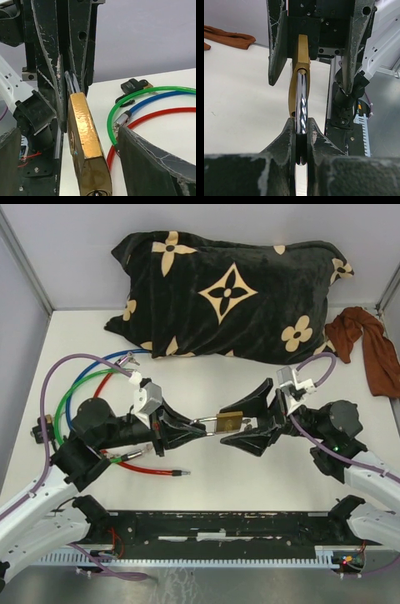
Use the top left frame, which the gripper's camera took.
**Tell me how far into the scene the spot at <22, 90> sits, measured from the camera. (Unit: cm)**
49.2 cm

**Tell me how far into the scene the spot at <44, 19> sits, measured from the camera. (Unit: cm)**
19.4 cm

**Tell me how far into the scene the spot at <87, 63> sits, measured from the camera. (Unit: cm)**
24.1 cm

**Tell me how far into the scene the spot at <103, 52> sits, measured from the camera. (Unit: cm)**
79.1 cm

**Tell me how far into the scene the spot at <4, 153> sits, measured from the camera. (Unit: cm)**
10.3 cm

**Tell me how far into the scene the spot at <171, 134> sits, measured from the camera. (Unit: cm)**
56.5 cm

